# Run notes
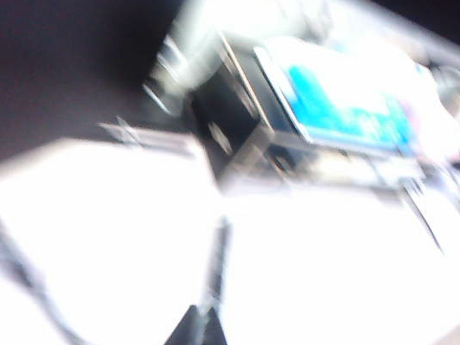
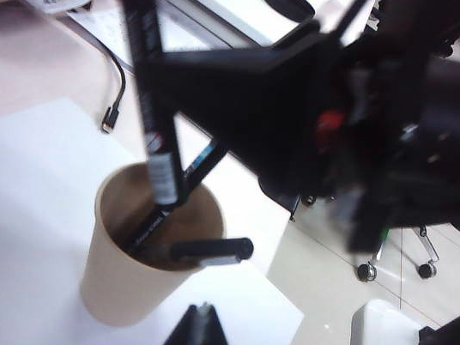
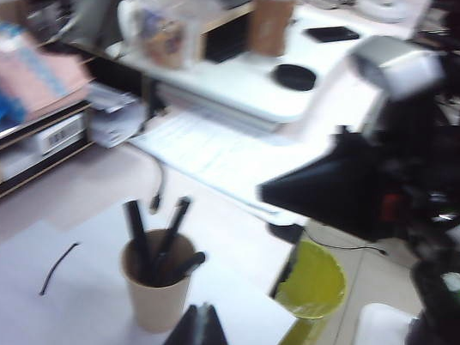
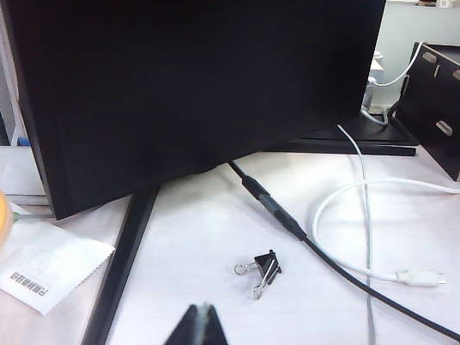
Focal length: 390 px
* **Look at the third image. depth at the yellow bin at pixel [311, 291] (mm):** 1161
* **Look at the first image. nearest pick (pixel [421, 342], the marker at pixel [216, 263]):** marker at pixel [216, 263]
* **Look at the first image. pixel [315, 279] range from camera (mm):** 468
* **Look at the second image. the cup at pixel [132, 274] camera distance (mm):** 199
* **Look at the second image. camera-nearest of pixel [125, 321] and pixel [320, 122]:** pixel [320, 122]
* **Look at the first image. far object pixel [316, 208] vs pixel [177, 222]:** pixel [316, 208]
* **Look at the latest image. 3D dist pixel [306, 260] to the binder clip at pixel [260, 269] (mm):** 51
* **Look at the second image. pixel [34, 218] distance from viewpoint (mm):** 284
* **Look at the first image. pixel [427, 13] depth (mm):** 458
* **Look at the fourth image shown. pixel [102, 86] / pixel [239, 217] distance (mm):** 181
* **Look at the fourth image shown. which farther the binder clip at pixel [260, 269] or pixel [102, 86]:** binder clip at pixel [260, 269]
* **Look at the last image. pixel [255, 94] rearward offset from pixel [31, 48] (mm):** 128
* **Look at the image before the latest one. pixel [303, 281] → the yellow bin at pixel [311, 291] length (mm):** 38
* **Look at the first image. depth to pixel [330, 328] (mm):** 430
